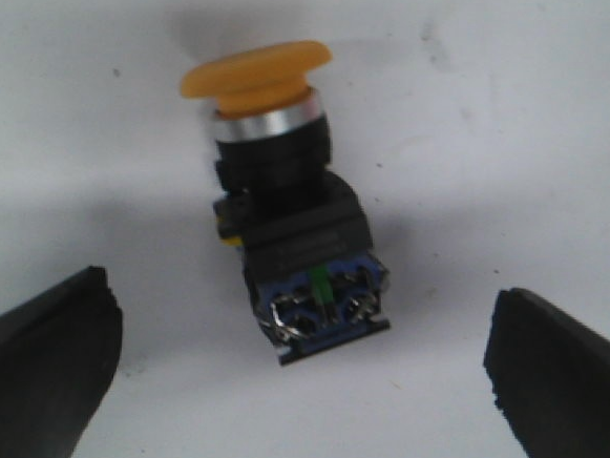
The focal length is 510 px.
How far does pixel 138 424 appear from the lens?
163 mm

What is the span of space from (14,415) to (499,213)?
145 mm

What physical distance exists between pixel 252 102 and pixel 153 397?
0.321 ft

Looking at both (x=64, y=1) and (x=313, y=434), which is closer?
(x=64, y=1)

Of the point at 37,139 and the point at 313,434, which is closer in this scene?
the point at 37,139

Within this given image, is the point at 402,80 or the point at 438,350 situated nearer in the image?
the point at 402,80

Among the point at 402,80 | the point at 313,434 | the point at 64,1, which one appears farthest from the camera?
the point at 313,434

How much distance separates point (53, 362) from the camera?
3.07 inches

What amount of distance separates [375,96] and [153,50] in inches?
2.48

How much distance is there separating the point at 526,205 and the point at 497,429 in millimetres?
84

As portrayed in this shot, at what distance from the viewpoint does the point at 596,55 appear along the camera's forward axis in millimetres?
161

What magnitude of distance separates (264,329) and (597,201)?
12.4 cm

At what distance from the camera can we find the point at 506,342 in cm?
9.4

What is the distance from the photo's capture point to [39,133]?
135mm

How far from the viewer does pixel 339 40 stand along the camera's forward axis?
144 mm

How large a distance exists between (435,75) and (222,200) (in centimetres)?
7.4

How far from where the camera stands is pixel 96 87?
13.4cm

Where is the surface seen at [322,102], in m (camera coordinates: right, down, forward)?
(0.005, -0.037, 0.148)

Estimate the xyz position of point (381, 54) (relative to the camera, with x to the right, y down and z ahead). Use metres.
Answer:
(0.022, -0.051, 0.147)

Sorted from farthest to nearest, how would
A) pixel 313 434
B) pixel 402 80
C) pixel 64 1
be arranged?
pixel 313 434, pixel 402 80, pixel 64 1

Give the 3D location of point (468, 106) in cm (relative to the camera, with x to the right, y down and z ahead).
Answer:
(5.1, -3.8, 15.7)

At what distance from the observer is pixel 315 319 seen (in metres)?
0.134

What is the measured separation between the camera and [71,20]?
129 mm
